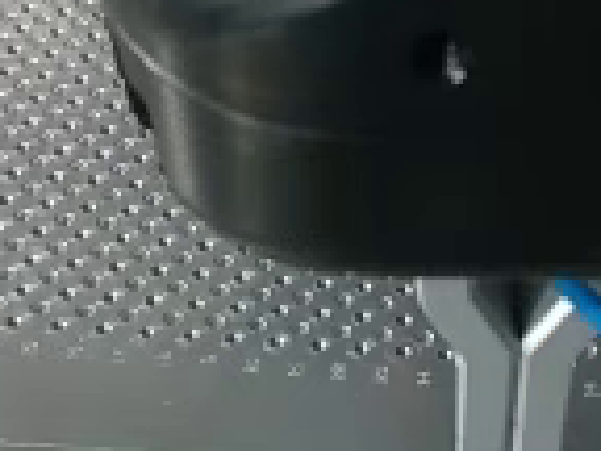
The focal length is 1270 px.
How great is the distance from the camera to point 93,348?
1.926 ft

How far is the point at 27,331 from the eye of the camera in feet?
1.94

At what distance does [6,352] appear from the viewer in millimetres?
583

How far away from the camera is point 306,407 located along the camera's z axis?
1.861ft

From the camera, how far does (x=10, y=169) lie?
0.67 metres

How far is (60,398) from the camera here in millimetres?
564

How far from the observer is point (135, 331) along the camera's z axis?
0.59m
